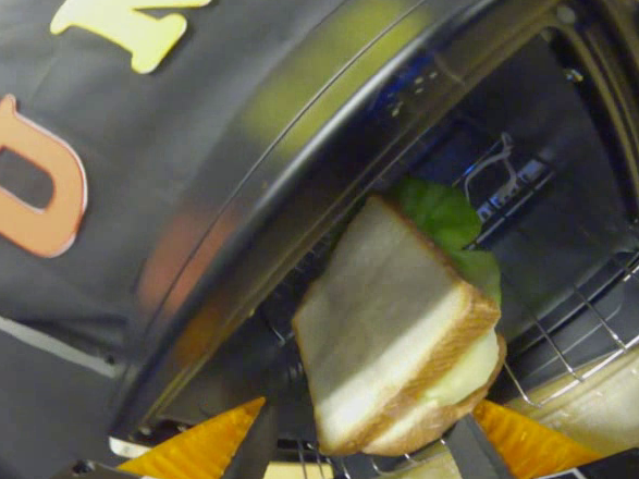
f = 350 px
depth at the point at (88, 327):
637 mm
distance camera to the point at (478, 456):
83 mm
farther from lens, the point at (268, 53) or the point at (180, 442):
the point at (268, 53)
